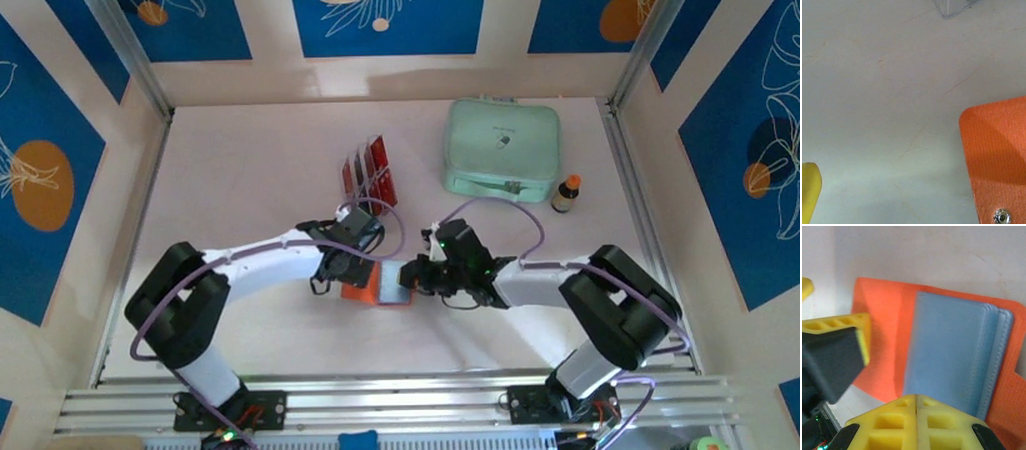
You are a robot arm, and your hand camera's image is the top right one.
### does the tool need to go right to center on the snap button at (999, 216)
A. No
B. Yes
B

